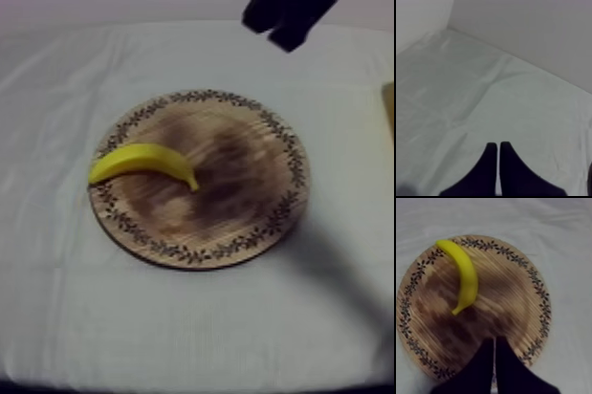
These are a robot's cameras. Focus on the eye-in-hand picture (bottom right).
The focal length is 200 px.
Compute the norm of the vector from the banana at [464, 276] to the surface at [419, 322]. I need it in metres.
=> 0.120 m
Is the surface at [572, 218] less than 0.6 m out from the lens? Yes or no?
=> yes
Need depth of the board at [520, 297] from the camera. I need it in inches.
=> 15.9 in
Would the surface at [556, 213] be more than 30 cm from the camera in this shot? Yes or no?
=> yes
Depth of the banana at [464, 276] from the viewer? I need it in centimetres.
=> 36.3 cm
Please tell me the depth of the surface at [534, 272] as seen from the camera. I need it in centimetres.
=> 41.1 cm
